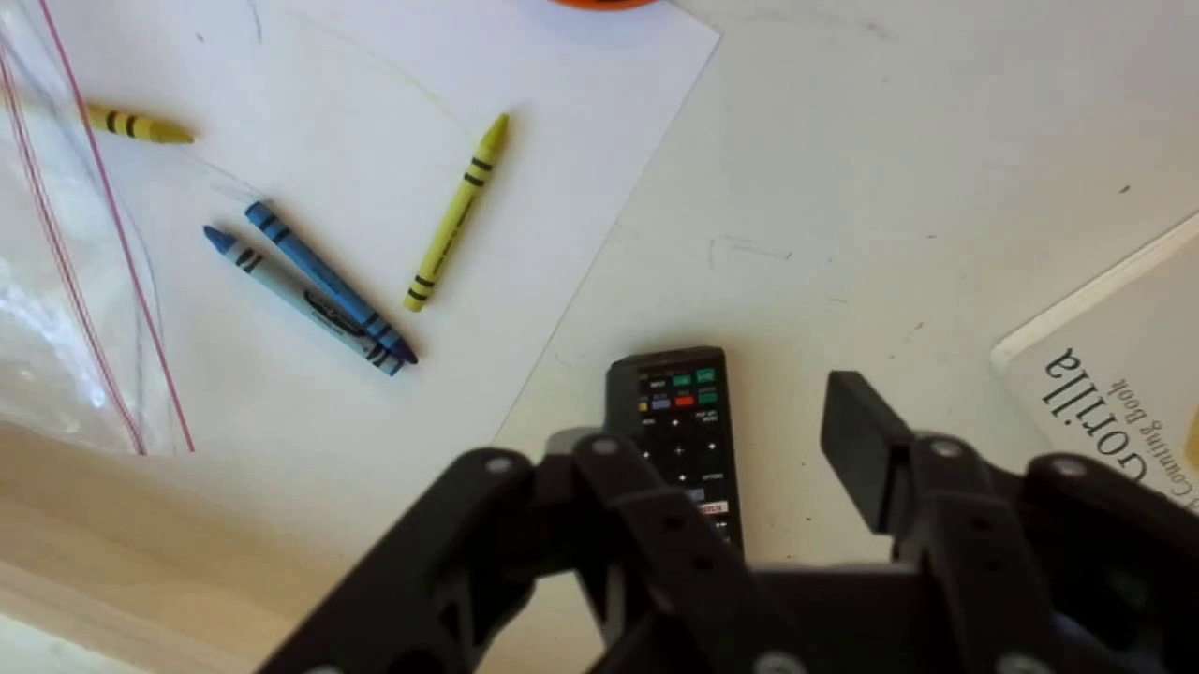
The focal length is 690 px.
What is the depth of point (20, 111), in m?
0.250
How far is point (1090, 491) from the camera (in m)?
0.110
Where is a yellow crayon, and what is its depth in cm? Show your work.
Position in the image: (455, 214)
Edge pixels: (412, 311), (508, 113)
Apparent size = √((508 - 412)² + (311 - 113)²) = 220 px
Real size ≈ 8.5 cm
Depth = focal length · real size / apparent size = 690 · 8.5 / 220 = 26.7 cm
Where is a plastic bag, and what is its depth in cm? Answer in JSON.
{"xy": [66, 261], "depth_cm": 27.3}
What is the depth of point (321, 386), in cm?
29.5
